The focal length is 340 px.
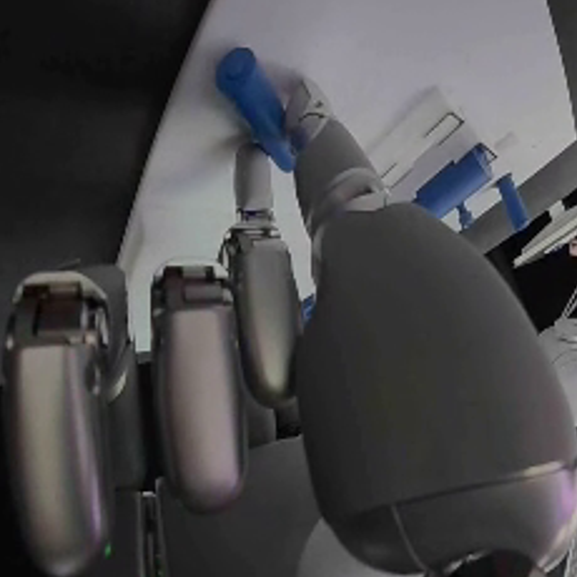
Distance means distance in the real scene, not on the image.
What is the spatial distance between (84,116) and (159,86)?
0.028 m

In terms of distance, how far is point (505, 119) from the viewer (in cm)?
18.6

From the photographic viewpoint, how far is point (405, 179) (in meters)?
0.183

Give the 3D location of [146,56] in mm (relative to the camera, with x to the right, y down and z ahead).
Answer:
(-46, -56, 90)

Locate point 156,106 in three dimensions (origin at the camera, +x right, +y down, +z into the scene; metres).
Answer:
(-0.048, -0.050, 0.108)

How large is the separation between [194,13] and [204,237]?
0.362 feet

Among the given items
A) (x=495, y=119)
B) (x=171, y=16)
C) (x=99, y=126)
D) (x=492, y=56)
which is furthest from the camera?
(x=495, y=119)

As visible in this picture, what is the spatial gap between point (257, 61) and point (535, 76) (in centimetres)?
18.0

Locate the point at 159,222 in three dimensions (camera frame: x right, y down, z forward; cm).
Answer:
(-6.3, -2.5, 15.8)

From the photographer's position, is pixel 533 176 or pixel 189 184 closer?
pixel 189 184

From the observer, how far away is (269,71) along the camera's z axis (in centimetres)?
10.7

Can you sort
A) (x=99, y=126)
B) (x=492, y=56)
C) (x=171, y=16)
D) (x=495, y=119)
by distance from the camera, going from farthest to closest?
(x=495, y=119)
(x=492, y=56)
(x=99, y=126)
(x=171, y=16)

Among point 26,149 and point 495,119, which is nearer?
point 26,149

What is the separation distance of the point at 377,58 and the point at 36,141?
0.131 m

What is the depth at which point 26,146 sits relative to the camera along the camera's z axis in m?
0.096

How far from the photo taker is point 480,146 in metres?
0.164

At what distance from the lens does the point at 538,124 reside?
0.685 feet

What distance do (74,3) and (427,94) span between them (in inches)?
5.92

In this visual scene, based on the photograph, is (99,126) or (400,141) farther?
(400,141)

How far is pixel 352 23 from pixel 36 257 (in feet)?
0.556

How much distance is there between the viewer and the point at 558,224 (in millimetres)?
1291

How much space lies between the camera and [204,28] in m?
0.085

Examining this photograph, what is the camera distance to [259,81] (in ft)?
0.327
